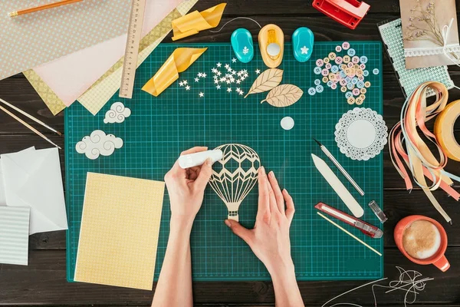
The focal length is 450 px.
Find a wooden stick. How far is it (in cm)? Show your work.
Pixel: (350, 234)
Endpoints: (317, 212), (381, 255)
Size in the image = √((381 − 317)² + (255 − 212)²) = 77 px
Physical size ≈ 14.8 cm
Depth = focal length × physical size ÷ size in the image = 450 × 14.8 ÷ 77 = 86.5 cm
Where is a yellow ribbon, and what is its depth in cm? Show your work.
Pixel: (172, 69)
Endpoints: (147, 92), (207, 48)
Size in the image = √((207 − 147)² + (92 − 48)²) = 74 px
Physical size ≈ 13.9 cm
Depth = focal length × physical size ÷ size in the image = 450 × 13.9 ÷ 74 = 84.5 cm
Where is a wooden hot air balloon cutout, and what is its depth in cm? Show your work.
Pixel: (234, 176)
Endpoints: (228, 217), (240, 145)
Size in the image = √((240 − 228)² + (217 − 145)²) = 73 px
Physical size ≈ 13.9 cm
Depth = focal length × physical size ÷ size in the image = 450 × 13.9 ÷ 73 = 85.7 cm
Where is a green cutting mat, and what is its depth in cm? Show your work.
Pixel: (254, 131)
Endpoints: (65, 124), (380, 191)
Size in the image = √((380 − 65)² + (191 − 124)²) = 322 px
Physical size ≈ 61.2 cm
Depth = focal length × physical size ÷ size in the image = 450 × 61.2 ÷ 322 = 85.5 cm
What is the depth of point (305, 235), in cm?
86.1
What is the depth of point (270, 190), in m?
0.85
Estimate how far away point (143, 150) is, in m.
0.86
